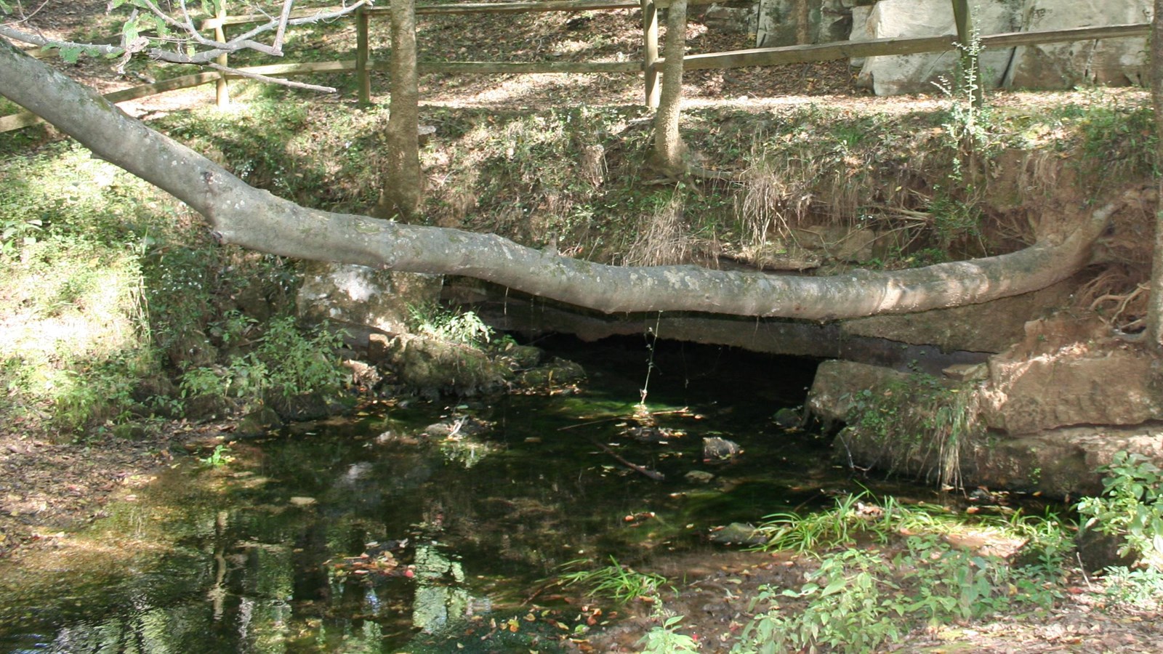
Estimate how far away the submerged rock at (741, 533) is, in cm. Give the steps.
Opposite edges: (709, 533), (767, 537)
Actual size ≈ 35.1 cm
Apparent size = √((767 − 709)² + (537 − 533)²) = 58 px
Focal length ≈ 930 px
Depth = focal length × actual size / apparent size = 930 × 35.1 / 58 = 562.8 cm
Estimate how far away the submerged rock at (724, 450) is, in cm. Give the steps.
Opposite edges: (702, 452), (741, 449)
Actual size ≈ 29.8 cm
Apparent size = √((741 − 702)² + (452 − 449)²) = 39 px
Depth = focal length × actual size / apparent size = 930 × 29.8 / 39 = 710.6 cm
